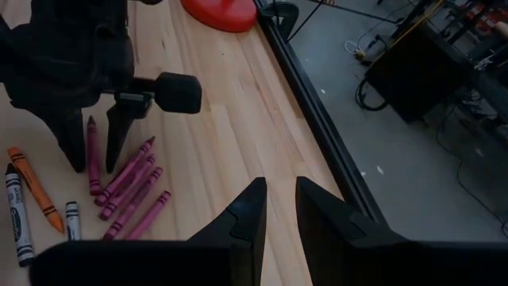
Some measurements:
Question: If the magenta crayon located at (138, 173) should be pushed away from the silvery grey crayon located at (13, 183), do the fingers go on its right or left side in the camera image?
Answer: left

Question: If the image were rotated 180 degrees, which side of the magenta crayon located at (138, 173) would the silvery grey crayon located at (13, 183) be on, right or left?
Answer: right

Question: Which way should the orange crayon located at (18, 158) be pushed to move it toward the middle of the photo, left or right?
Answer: right

